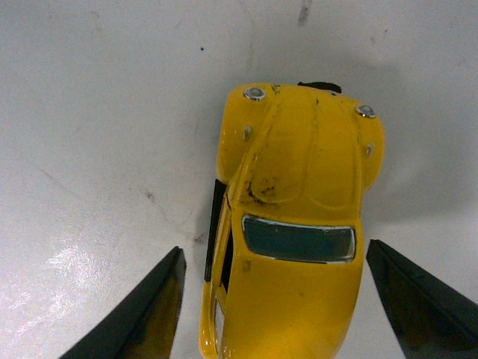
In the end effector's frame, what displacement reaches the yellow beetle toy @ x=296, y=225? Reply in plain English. To get to the yellow beetle toy @ x=296, y=225: 8 mm right, 19 mm up and 11 mm back.
